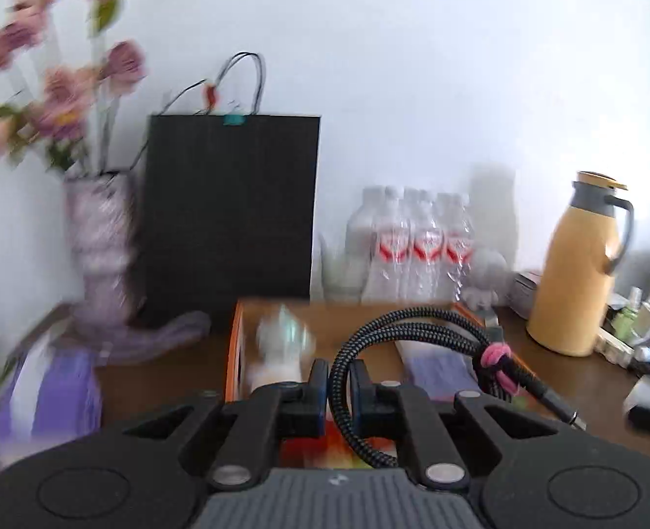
Which is closer to where the photo was taken from, the spot at pixel column 224, row 160 or the spot at pixel column 459, row 238?
spot at pixel column 224, row 160

Which is closer to where the photo was taken from, the spot at pixel column 504, row 273 or the spot at pixel column 247, row 14?
spot at pixel column 247, row 14

Which is closer to where the photo was taken from, the spot at pixel column 97, row 179 or the spot at pixel column 446, row 305?
spot at pixel column 97, row 179

Find the distance between the spot at pixel column 330, row 40 and the camera. In cm, please.
53.5

